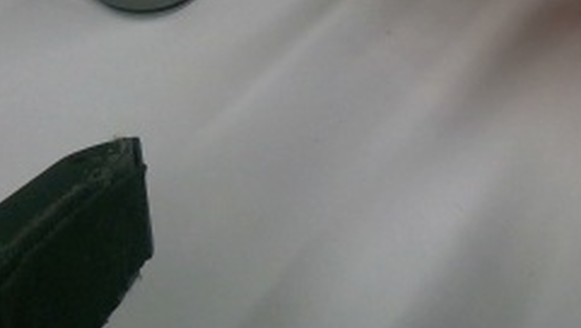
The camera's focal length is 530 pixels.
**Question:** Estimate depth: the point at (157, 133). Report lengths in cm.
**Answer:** About 16.2 cm.

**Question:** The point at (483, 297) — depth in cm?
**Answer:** Roughly 13.6 cm from the viewpoint.

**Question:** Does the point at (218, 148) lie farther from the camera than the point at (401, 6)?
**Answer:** no

